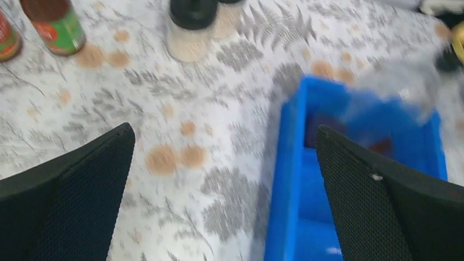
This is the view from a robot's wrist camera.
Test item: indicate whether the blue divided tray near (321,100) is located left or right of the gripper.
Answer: Right
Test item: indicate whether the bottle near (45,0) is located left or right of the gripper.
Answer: Left
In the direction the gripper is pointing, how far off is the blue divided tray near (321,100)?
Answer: ~18 cm
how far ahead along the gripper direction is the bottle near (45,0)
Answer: ~21 cm
